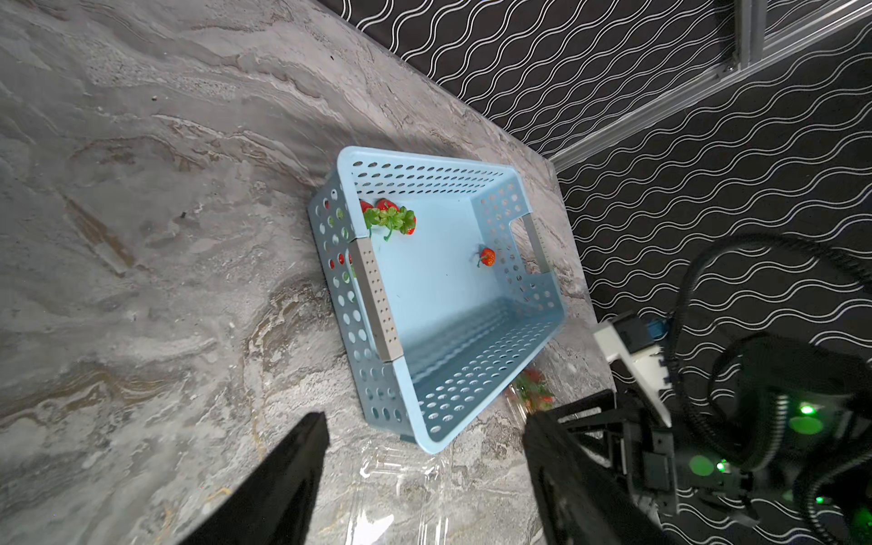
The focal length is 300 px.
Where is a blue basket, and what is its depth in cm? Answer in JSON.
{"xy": [446, 324], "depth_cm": 36.4}
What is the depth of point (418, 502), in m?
0.276
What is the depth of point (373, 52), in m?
0.406
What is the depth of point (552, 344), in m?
0.543
